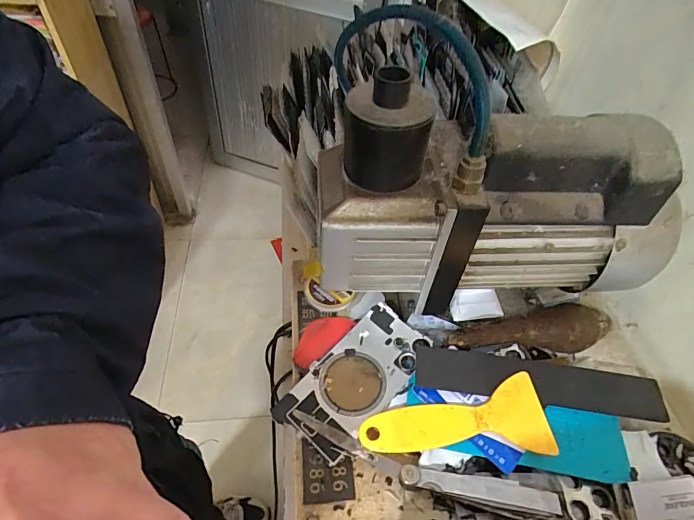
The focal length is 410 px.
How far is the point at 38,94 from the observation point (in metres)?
0.255

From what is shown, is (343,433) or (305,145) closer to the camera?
(343,433)

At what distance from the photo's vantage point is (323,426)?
30.6 centimetres

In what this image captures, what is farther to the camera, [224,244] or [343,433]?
[224,244]

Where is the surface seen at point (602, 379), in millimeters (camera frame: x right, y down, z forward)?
(205, 96, 328)

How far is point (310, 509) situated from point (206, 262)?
1.606 meters

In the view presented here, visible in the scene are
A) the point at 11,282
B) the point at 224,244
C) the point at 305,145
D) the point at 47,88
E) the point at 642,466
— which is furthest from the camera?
the point at 224,244

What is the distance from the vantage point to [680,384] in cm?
39.6

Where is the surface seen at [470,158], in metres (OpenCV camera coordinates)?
(0.077, -0.063, 0.254)

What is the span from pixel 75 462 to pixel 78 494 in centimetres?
1.5

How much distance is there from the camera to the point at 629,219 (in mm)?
297

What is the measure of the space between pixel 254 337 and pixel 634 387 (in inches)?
53.66

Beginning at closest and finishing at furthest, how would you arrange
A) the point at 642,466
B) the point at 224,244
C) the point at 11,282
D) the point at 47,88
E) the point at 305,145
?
the point at 11,282 → the point at 47,88 → the point at 642,466 → the point at 305,145 → the point at 224,244

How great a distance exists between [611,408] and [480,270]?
0.483ft

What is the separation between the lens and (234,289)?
5.606 feet

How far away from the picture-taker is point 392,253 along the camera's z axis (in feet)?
0.964

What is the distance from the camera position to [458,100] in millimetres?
718

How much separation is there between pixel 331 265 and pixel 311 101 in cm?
53.3

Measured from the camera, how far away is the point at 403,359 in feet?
1.115

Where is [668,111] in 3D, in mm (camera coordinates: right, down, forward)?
(341, -157, 433)

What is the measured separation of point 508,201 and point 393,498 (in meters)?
0.222

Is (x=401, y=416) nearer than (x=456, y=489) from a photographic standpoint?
No

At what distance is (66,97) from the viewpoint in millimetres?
273
